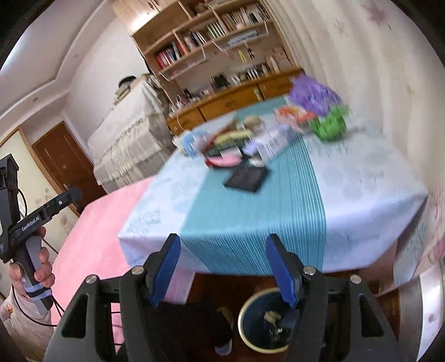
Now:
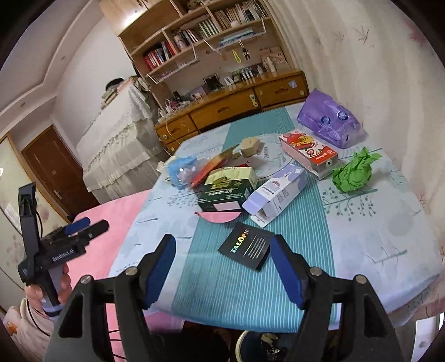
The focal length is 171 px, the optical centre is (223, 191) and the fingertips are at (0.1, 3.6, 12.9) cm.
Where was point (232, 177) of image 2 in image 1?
[236, 137]
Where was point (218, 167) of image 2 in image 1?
[225, 133]
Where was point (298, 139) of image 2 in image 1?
[288, 110]
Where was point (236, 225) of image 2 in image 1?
[238, 167]
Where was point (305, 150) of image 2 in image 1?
[293, 116]
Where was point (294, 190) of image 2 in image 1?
[284, 141]
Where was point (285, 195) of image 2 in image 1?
[276, 144]
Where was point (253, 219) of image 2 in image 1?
[251, 162]
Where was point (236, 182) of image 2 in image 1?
[239, 140]
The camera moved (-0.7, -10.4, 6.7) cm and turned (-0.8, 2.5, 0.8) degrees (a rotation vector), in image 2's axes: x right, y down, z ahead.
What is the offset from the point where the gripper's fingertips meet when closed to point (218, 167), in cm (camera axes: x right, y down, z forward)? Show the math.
Match in image 1: (225, 133)
Lens distortion: small
Corrected for the turn = (225, 133) rotated by (0.8, -2.5, -0.8) degrees = (217, 130)
Disparity in y = 130 - 167 = -37 px
Pixels from centre = 130 - 191 = -61 px
Depth = (focal length * move down - pixels from centre * move ahead) / disparity = (171 * (-10.4) - (-61) * 6.7) / (-37) = (-1778.4 - (-408.7)) / (-37) = -1369.7 / (-37) = 37.0 cm
Right of the camera ≈ -0.9 cm
Down from the camera ≈ -5.2 cm
From the fingertips = (right, down, depth) - fingertips = (-0.9, -5.2, 37.0) - (0.1, 3.6, 12.9) = (-1.0, -8.8, 24.1) cm
If I closed now, would that point be between the fingertips? no
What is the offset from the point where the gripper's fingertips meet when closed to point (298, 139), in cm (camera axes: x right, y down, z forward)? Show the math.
Match in image 1: (288, 110)
Lens distortion: too large to triangulate
Estimated depth ≈ 30.5 cm
Right of the camera ≈ 15.0 cm
Down from the camera ≈ -10.3 cm
From the fingertips = (right, down, depth) - fingertips = (15.0, -10.3, 30.5) - (0.1, 3.6, 12.9) = (14.9, -13.9, 17.6) cm
If I closed now, would that point be between the fingertips? no
